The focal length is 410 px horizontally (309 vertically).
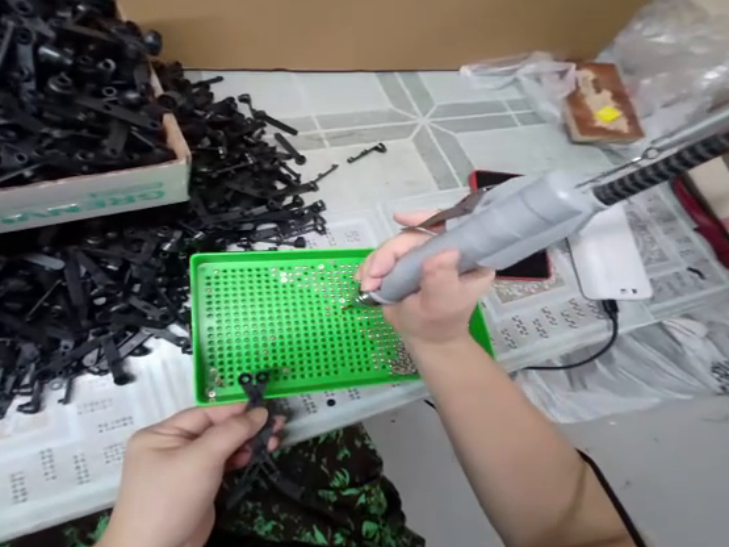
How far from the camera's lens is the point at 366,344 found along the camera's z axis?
1.201 feet

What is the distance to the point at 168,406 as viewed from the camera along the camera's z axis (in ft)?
1.013

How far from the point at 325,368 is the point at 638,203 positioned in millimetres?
479

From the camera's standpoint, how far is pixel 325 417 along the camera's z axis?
34.1 centimetres

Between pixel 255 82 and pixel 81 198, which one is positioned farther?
pixel 255 82

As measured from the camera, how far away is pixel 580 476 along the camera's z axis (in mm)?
289

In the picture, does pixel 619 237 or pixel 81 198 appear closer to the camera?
pixel 81 198

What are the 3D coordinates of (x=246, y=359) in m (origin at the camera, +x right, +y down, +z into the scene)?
(-0.095, 0.092, 0.329)

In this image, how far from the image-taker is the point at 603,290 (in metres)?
0.448

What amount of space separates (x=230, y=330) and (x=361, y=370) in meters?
0.119

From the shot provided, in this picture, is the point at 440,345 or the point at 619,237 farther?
the point at 619,237

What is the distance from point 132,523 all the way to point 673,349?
0.844 metres

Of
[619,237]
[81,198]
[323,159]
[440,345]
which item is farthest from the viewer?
[619,237]

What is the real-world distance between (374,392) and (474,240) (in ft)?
0.723

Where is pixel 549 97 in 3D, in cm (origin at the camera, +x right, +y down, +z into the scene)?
(23.9, -30.4, 53.8)

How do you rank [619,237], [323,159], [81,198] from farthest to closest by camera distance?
[619,237] → [323,159] → [81,198]

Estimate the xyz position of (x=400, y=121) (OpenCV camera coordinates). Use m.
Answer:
(0.041, -0.235, 0.467)

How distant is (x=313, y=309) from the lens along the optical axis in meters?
0.358

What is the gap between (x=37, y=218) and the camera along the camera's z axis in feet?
0.651

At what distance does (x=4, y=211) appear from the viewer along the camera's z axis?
17.9 cm

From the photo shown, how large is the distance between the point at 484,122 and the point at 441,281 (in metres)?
0.395

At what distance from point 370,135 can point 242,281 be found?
26.3 centimetres

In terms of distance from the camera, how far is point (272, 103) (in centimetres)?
42.0
